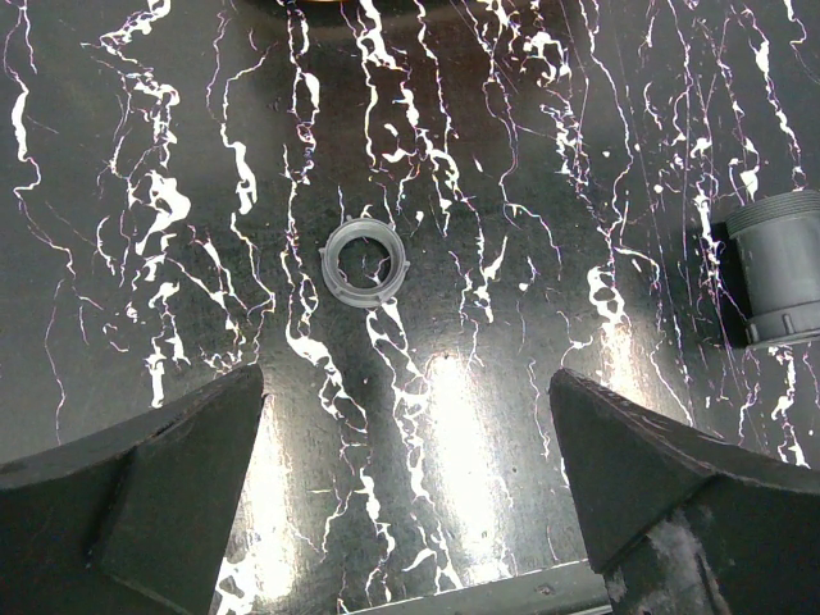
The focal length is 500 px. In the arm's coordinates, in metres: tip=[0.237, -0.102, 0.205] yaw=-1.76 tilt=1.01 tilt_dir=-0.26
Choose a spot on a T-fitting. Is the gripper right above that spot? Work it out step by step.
T-fitting: pixel (779, 269)
Where the gripper would land: (374, 380)
Gap right in the picture ≈ 0.271 m
Gap up in the picture ≈ 0.078 m
Picture right, in the arm's axes = (cos(yaw), sin(yaw)) = (cos(-1.76), sin(-1.76)) = (-0.188, -0.982)
Picture up, in the arm's axes = (-sin(yaw), cos(yaw)) = (0.982, -0.188)
Move = gap right * picture right + gap up * picture up = 0.271 * (-0.188, -0.982) + 0.078 * (0.982, -0.188) = (0.026, -0.281) m
Target = tip + move = (0.237, -0.102) + (0.026, -0.281) = (0.263, -0.383) m
Length of the move = sqrt(0.026^2 + (-0.281)^2) = 0.282 m
Lined up (within 0.02 m)? 0.282 >= 0.02, so no
